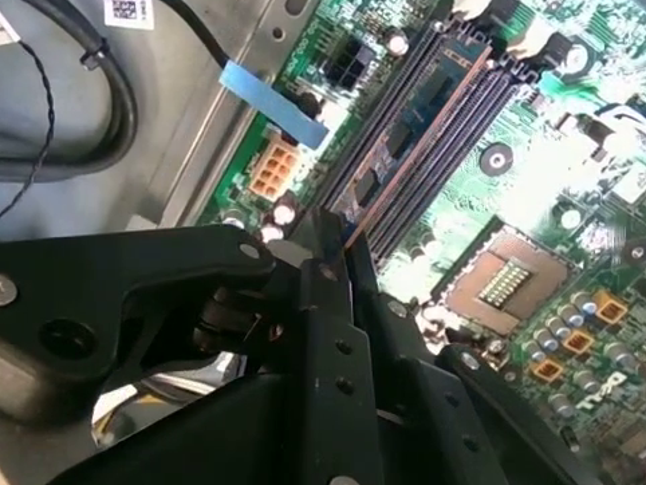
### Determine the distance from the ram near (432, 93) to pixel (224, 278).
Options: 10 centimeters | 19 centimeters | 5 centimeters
10 centimeters

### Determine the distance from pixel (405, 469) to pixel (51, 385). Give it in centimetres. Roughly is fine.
5 centimeters

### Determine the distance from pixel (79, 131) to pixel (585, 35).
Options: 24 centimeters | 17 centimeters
17 centimeters

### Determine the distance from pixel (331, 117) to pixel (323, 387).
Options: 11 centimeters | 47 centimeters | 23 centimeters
11 centimeters

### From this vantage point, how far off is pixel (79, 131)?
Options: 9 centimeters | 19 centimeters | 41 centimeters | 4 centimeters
19 centimeters

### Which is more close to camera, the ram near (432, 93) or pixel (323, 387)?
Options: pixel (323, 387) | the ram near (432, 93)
pixel (323, 387)

